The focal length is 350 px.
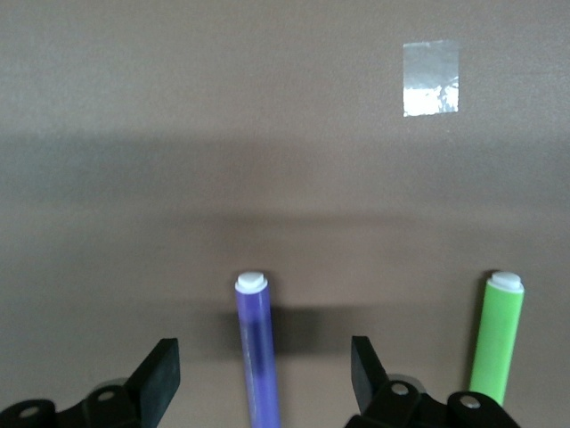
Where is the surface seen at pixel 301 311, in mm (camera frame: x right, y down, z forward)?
(7, 47, 173)

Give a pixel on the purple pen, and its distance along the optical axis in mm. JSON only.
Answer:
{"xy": [256, 347], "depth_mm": 169}

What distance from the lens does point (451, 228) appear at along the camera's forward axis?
0.163 meters

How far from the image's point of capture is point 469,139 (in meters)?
0.153

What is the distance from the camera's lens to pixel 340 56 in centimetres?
14.5

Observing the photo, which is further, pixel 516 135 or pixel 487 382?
pixel 487 382

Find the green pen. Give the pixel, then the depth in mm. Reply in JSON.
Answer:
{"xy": [497, 334], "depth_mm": 168}

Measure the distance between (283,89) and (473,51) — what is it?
8.2 centimetres

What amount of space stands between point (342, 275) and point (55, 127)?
14.7 cm

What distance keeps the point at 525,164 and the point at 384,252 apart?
0.246 feet

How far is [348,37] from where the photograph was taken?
143 millimetres

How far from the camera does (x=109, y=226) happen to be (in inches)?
6.36

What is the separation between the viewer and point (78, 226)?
161 millimetres

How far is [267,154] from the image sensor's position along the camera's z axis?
0.154 meters

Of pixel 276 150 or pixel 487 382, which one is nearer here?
pixel 276 150

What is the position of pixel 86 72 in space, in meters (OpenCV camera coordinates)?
(-0.086, -0.062, 0.146)

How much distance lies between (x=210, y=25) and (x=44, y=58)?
0.072m

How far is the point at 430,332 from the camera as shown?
17.6cm
